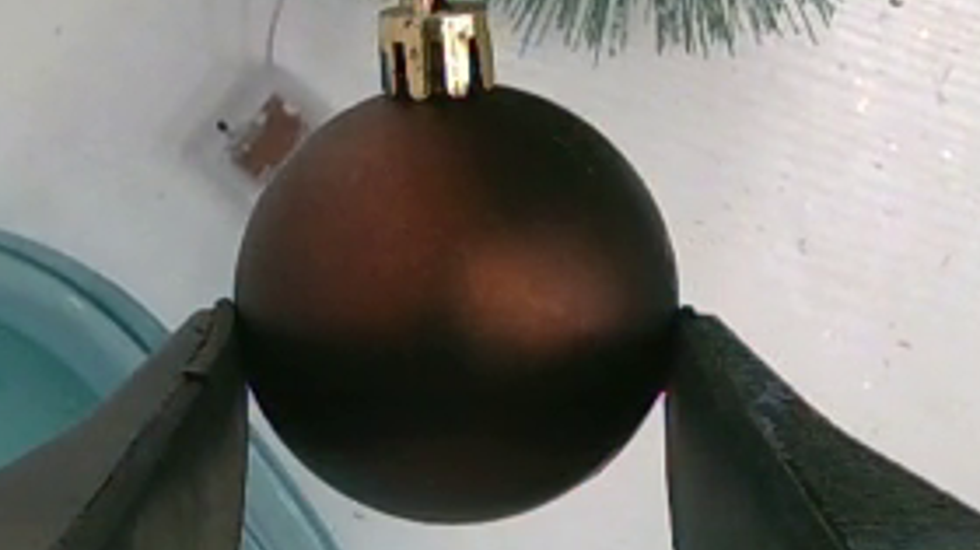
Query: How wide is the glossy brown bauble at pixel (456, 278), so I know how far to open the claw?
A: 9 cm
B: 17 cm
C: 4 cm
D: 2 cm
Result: C: 4 cm
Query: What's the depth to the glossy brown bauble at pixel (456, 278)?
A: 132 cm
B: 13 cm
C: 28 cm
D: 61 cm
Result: B: 13 cm
